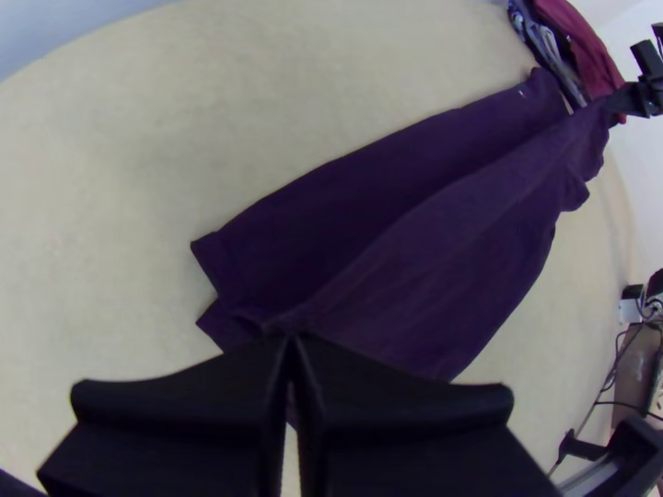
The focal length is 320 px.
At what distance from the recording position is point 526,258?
0.291 metres

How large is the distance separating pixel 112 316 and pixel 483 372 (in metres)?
0.328

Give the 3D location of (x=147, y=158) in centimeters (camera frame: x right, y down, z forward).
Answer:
(-12.9, -6.6, 19.3)

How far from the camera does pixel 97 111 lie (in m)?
0.180

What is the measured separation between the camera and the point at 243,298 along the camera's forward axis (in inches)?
7.65

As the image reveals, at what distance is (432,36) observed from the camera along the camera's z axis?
32.4cm

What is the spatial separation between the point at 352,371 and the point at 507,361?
1.020 ft

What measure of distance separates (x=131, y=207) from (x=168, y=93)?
97 millimetres

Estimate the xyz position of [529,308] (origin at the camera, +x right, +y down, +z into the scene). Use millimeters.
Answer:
(235, 68, 315)

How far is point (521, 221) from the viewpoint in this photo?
0.286 metres

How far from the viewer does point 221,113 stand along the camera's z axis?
21.7 centimetres

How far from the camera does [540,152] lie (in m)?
0.309

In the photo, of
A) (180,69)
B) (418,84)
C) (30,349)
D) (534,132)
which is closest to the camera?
(30,349)

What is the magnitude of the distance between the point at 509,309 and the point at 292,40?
341 mm

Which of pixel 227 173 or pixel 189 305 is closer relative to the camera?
pixel 189 305

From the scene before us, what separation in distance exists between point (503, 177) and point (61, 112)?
1.310 feet

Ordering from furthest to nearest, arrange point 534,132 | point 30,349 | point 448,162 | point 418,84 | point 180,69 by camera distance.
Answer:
point 534,132
point 418,84
point 448,162
point 180,69
point 30,349

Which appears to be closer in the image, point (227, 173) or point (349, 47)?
point (227, 173)

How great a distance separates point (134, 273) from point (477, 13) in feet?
2.014

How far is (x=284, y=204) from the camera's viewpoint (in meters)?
0.218

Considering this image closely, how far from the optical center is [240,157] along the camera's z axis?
21.8cm

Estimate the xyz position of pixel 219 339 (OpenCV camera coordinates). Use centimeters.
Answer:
(-7.2, 6.0, 19.2)

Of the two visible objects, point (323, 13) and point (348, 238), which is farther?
point (323, 13)
